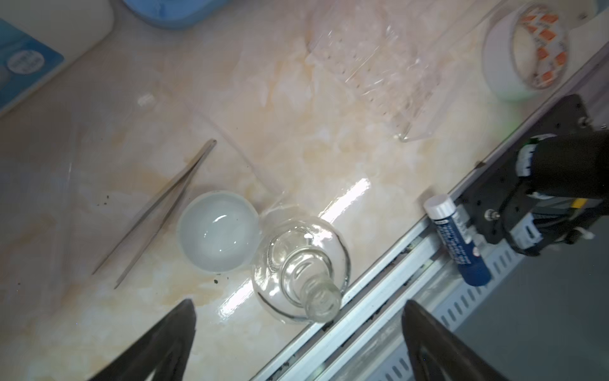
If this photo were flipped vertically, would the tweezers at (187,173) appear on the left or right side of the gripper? left
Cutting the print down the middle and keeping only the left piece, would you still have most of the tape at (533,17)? no
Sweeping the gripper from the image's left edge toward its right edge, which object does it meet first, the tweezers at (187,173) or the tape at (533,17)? the tweezers
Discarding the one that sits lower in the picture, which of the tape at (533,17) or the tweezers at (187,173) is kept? the tape
